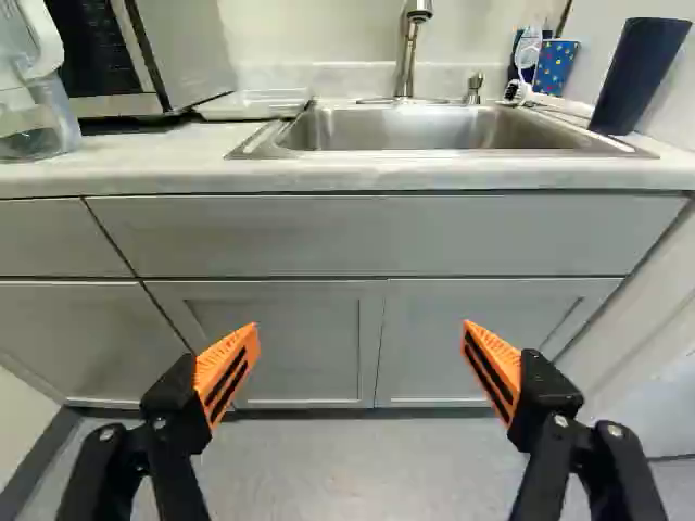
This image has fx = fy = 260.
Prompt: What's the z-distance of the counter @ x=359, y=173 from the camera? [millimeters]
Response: 352 mm.

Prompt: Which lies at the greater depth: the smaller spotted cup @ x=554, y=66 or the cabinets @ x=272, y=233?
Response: The smaller spotted cup.

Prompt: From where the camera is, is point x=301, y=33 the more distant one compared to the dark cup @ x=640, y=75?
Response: Yes.

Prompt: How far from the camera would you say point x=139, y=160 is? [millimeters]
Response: 373 mm.

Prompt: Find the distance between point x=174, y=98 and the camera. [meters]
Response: 0.489 m.

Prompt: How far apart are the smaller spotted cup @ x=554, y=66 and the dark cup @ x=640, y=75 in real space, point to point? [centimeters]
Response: 29.5 cm.

